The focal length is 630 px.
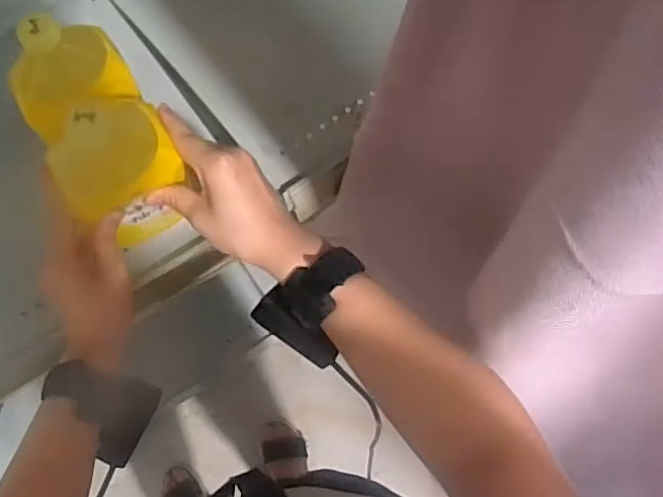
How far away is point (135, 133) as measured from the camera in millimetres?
426

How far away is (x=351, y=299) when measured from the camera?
1.311ft

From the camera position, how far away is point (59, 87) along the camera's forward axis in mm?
435

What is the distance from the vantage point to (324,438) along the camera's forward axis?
4.234ft

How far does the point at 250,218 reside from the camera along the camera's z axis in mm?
420

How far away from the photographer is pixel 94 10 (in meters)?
0.635

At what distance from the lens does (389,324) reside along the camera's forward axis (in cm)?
38.3

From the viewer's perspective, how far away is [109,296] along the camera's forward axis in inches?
16.76
